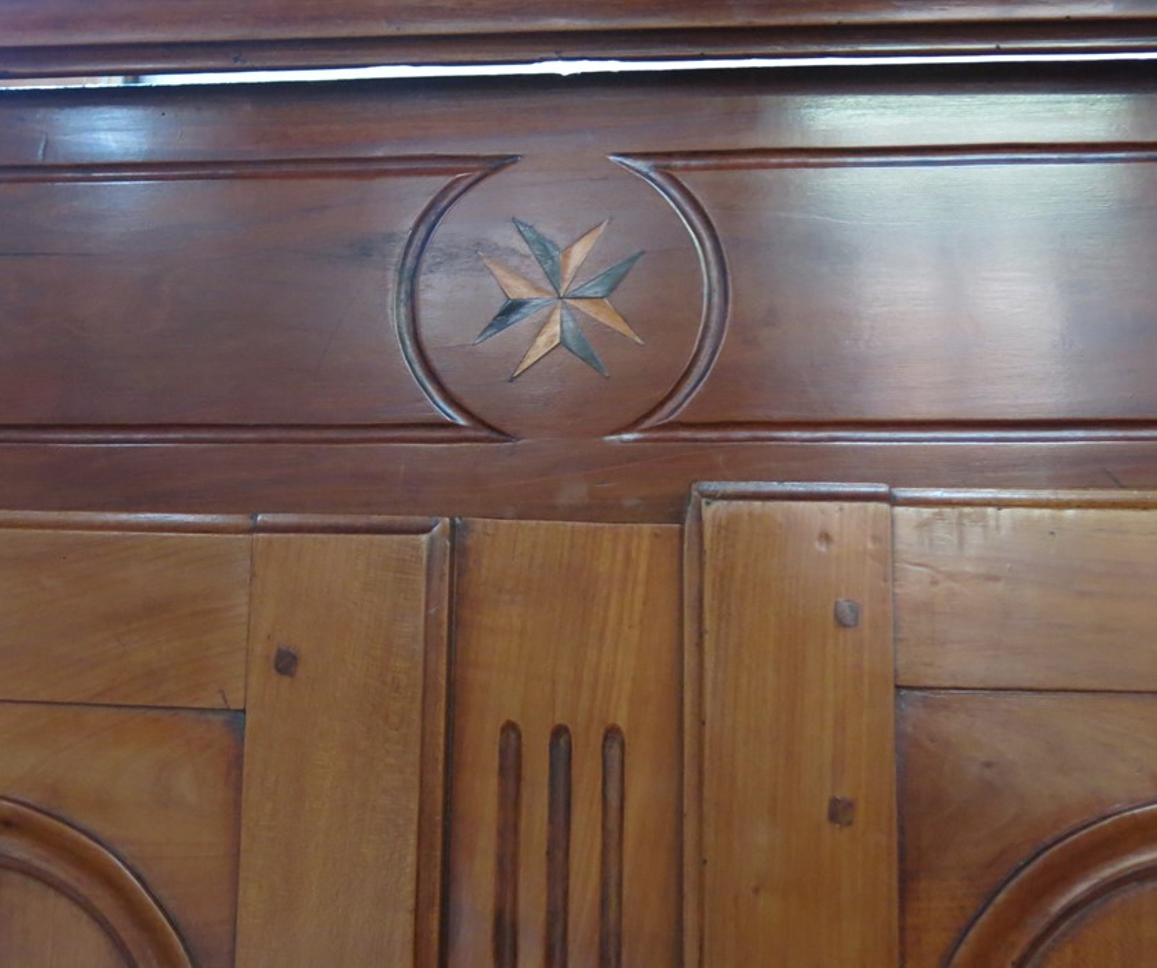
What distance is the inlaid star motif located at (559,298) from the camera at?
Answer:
55 centimetres
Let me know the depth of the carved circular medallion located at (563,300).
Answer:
55 centimetres
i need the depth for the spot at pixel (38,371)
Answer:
57 centimetres
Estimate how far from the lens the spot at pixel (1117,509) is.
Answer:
52 centimetres
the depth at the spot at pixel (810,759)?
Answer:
51 centimetres
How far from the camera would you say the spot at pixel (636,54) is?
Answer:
55 centimetres
